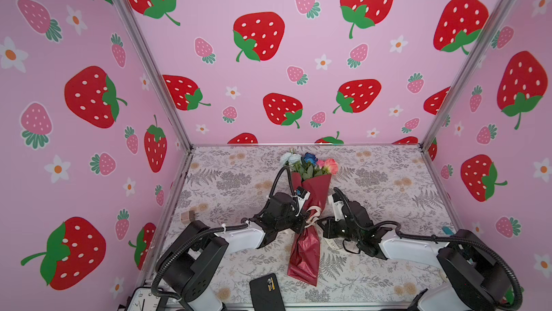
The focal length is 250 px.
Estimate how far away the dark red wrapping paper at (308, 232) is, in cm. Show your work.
Physical size ≈ 39.7 cm
Endpoints: (305, 283), (311, 180)
Size in pixels = √((311 − 305)² + (283 − 180)²) = 103 px
Depth = focal length × physical size / size in pixels = 250 × 39.7 / 103 = 96.4 cm
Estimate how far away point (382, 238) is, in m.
0.651
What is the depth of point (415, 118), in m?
1.172
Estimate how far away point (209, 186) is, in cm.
109.0
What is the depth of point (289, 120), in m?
1.171
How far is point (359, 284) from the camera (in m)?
0.830
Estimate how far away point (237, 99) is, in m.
1.083
